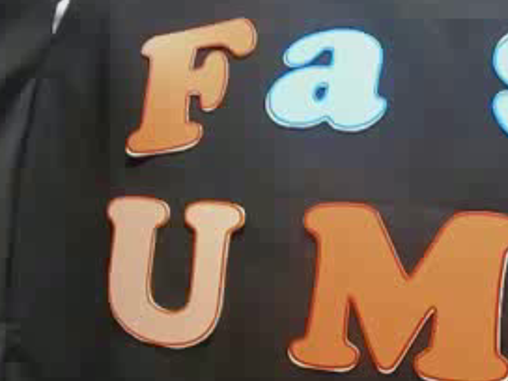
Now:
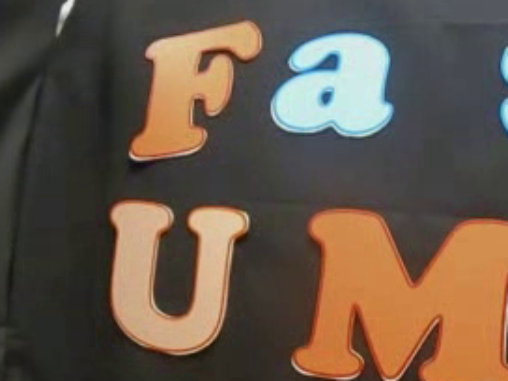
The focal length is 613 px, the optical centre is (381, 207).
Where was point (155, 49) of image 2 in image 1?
[151, 46]
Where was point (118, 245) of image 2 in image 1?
[115, 240]
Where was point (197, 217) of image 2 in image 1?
[193, 212]
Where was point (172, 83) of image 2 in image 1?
[168, 79]
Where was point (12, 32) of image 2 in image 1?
[8, 30]
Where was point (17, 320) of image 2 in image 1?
[16, 315]
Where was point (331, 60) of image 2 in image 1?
[325, 56]
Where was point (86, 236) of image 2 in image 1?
[84, 231]
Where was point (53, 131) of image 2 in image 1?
[50, 128]
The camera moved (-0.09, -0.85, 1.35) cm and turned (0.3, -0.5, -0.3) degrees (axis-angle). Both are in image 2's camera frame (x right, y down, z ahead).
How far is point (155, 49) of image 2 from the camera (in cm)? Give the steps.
Same point in image 1: (151, 46)
Lens distortion: too large to triangulate
Depth by eye ~ 135.5 cm
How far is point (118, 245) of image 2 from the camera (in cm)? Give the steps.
Same point in image 1: (115, 240)
Lens distortion: too large to triangulate
Depth by eye ~ 118.3 cm
